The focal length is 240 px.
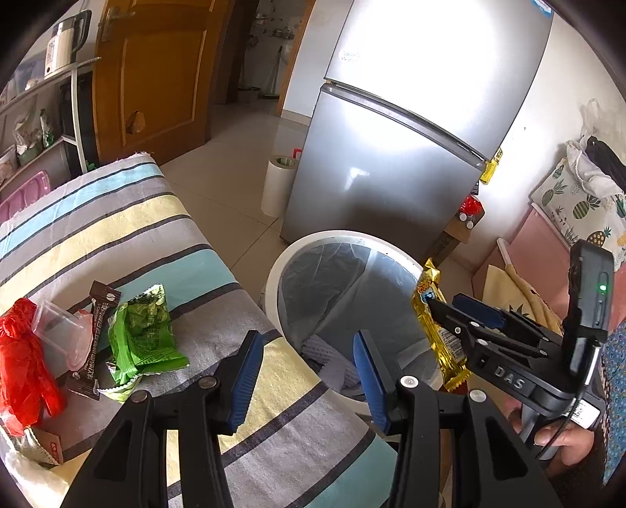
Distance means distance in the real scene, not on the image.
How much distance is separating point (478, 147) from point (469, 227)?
0.519m

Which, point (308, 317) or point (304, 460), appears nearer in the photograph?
point (304, 460)

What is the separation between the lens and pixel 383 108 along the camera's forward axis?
46.9cm

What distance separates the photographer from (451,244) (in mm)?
966

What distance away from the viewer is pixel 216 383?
0.241ft

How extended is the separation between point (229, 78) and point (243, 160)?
168.0 centimetres

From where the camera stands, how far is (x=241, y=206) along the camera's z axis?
1.041m

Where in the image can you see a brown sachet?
(100, 313)

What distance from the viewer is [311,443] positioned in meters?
0.126

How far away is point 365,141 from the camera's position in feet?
1.790

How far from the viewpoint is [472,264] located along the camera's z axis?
1.172 metres

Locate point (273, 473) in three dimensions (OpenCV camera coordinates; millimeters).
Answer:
(-22, 121, 107)

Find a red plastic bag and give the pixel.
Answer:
(20, 352)

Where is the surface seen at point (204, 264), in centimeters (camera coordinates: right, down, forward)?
(-9.0, -0.7, 19.0)

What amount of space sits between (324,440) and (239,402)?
0.296 feet

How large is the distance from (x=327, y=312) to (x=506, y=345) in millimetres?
326

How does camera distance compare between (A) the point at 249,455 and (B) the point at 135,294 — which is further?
(B) the point at 135,294

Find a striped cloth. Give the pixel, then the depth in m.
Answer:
(129, 231), 0.187 m

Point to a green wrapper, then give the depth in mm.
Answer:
(143, 336), 121 mm

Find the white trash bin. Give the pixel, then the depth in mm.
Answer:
(274, 281), 247 mm

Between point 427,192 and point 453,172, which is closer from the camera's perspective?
point 453,172

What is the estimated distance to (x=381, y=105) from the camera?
0.469 m

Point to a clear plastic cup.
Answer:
(59, 328)
